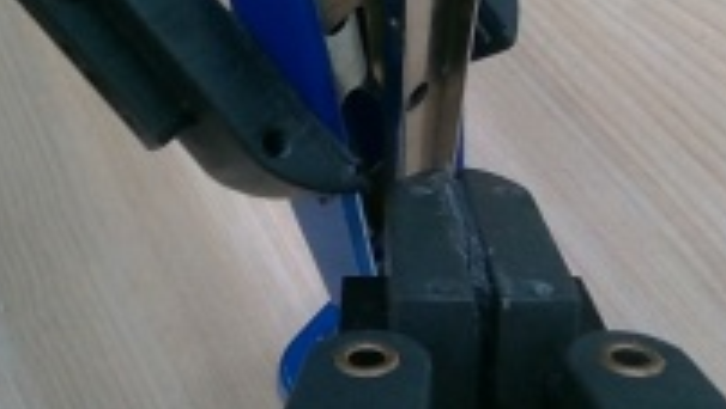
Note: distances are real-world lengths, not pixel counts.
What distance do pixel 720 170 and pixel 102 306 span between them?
6.56 inches

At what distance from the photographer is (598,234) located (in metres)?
0.201

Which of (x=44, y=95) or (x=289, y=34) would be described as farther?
(x=44, y=95)

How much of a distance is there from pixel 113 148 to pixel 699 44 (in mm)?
177

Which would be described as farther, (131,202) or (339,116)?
(131,202)

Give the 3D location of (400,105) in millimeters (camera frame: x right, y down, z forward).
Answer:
(5, -12, 94)

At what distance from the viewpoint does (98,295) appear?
197 mm

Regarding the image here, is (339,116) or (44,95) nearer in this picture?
(339,116)

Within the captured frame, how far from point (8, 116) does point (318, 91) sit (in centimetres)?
17.2

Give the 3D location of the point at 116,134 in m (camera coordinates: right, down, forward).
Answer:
(-0.069, -0.020, 0.223)

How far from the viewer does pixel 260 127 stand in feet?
0.279

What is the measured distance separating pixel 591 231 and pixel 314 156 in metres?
0.132

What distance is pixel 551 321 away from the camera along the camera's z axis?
0.226 feet

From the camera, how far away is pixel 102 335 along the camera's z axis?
0.191 meters

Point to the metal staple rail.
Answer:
(422, 19)

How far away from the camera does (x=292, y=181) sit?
0.286ft

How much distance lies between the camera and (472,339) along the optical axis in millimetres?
68

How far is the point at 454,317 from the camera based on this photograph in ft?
0.222
